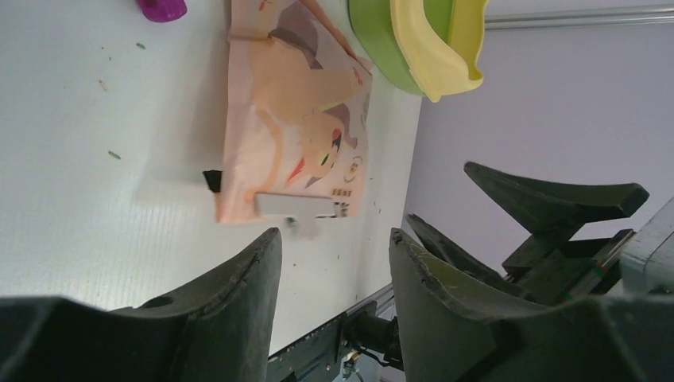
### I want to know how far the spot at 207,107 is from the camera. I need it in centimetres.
26.9 cm

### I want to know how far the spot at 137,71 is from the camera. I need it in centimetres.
21.4 cm

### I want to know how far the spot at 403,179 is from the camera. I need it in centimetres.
86.9 cm

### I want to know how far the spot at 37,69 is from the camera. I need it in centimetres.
16.9 cm

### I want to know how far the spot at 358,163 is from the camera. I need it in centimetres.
44.5 cm

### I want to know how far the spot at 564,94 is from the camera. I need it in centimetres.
83.2 cm

